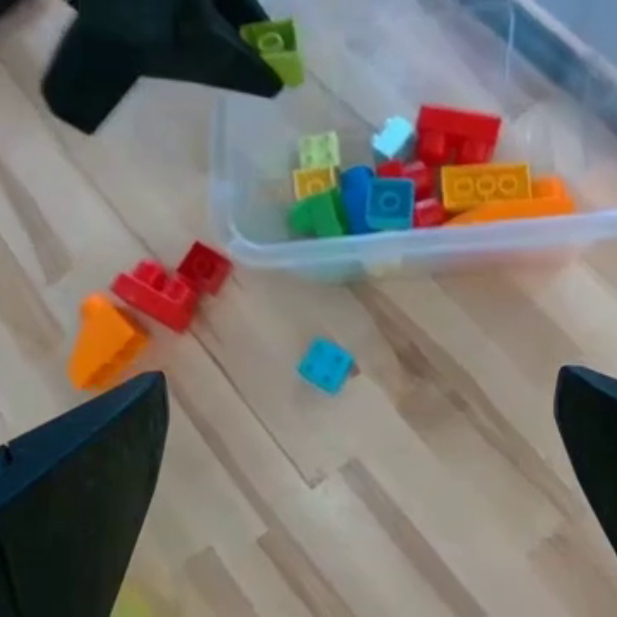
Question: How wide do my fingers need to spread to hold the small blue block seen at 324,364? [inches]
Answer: My estimate is 1.5 in.

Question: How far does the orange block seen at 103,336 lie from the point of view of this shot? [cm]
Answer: The orange block seen at 103,336 sits about 44.4 cm away.

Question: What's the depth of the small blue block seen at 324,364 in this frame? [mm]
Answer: That's 418 mm.

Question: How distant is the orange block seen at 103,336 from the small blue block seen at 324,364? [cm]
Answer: roughly 17.9 cm

